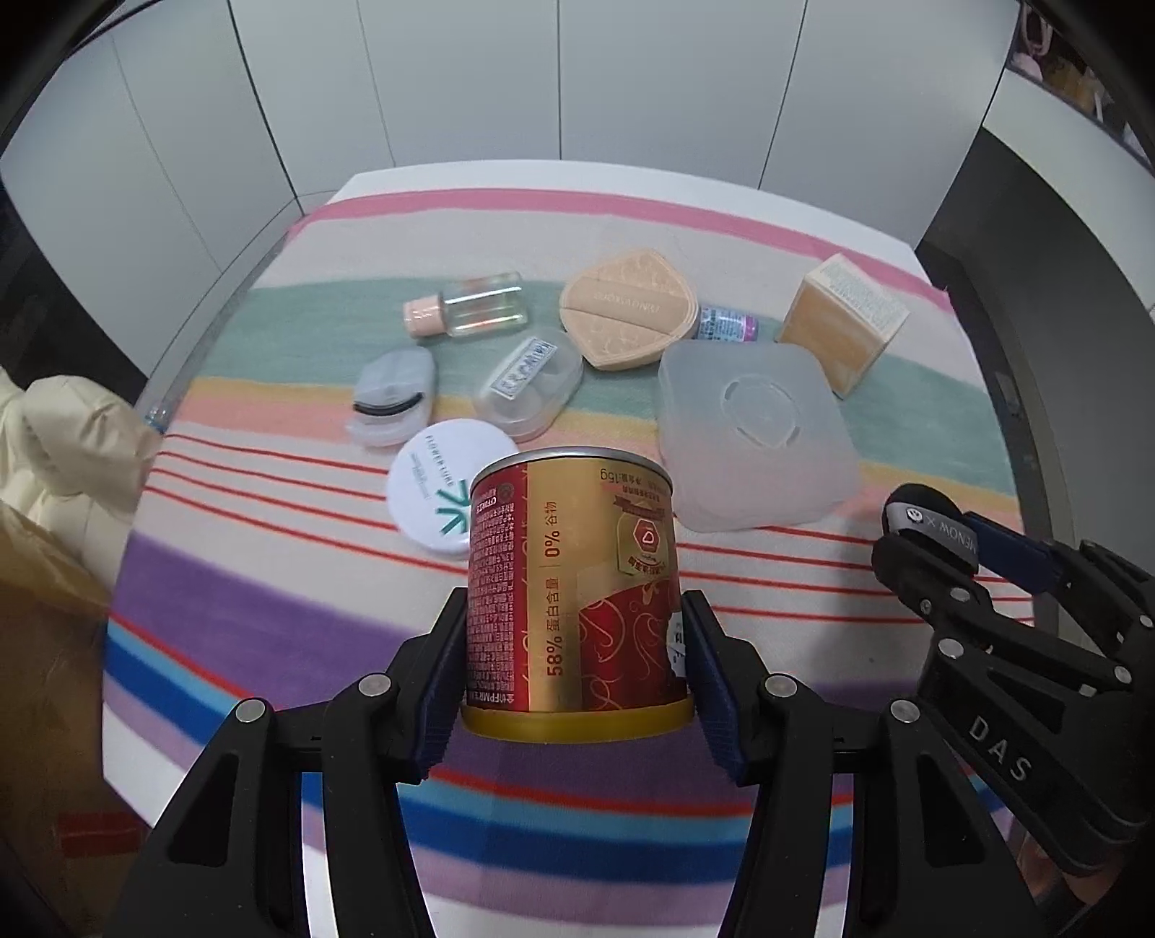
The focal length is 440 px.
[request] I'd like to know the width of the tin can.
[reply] 0.046 m
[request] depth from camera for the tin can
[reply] 0.079 m
